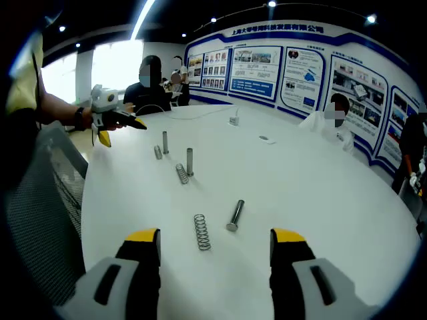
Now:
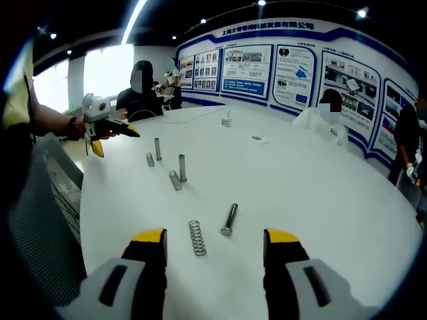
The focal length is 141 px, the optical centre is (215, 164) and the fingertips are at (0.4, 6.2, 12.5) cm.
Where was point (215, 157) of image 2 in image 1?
[222, 154]
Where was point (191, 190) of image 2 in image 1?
[197, 184]
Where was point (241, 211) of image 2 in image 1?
[246, 207]
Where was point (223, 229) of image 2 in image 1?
[228, 224]
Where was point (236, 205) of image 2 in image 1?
[242, 202]
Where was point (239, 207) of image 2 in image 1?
[245, 203]
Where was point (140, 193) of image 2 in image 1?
[145, 185]
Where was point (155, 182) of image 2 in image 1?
[161, 175]
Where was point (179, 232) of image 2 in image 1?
[182, 226]
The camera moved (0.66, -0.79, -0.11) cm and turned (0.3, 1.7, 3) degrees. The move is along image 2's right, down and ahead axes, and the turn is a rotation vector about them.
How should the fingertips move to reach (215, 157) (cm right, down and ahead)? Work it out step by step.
In image 1: (222, 154)
Lens distortion: small
Corrected for the turn = (222, 154) rotated by (-0.3, -1.7, -3) degrees = (217, 155)
Parallax in x = 217 − 215 = 2 px, too small to triangulate
Estimated depth ≈ 37.9 cm
Right of the camera = (x − centre x) × depth / focal length = (215 − 215) × 37.9 / 141 = 0.0 cm
Down from the camera = (y − centre y) × depth / focal length = (157 − 164) × 37.9 / 141 = -1.9 cm
Offset = (right, down, depth) − fingertips = (0.0, -1.9, 37.9) − (0.4, 6.2, 12.5) = (-0.4, -8.1, 25.4) cm
Would closing now pinch that exact spot? no
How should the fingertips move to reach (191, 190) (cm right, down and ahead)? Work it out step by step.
In image 1: (197, 184)
Lens distortion: small
Corrected for the turn = (197, 184) rotated by (-0.3, -1.7, -3) degrees = (194, 186)
Parallax in y = 186 − 190 = -4 px, too small to triangulate
Estimated depth ≈ 26.5 cm
Right of the camera ≈ -4.8 cm
Down from the camera ≈ 5.0 cm
Offset = (right, down, depth) − fingertips = (-4.8, 5.0, 26.5) − (0.4, 6.2, 12.5) = (-5.2, -1.2, 14.0) cm
Would closing now pinch that exact spot? no
